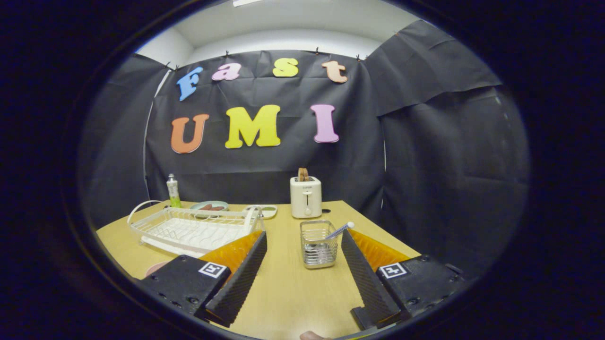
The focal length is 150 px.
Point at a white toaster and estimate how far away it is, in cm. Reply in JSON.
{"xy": [305, 190], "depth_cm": 58.2}
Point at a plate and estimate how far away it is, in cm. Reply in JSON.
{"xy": [270, 209], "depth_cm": 69.0}
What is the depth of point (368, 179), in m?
0.967
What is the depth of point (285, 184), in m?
0.896
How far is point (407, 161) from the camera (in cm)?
74.3
